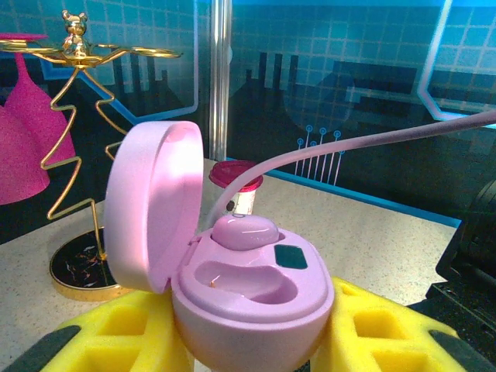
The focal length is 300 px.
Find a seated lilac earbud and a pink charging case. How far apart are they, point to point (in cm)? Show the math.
Seated lilac earbud: at (236, 232), depth ≈ 8.8 cm
Pink charging case: at (250, 283), depth ≈ 7.4 cm
Gap in the image plane ≈ 1.1 cm
Depth gap = 8.8 - 7.4 = 1.4 cm
Straight-line distance = sqrt(gap in the image plane^2 + depth gap^2) = sqrt(1.1^2 + 1.4^2) = 1.8 cm
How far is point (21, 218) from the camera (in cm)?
50.0
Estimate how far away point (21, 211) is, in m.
0.50
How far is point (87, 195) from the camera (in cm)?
60.4
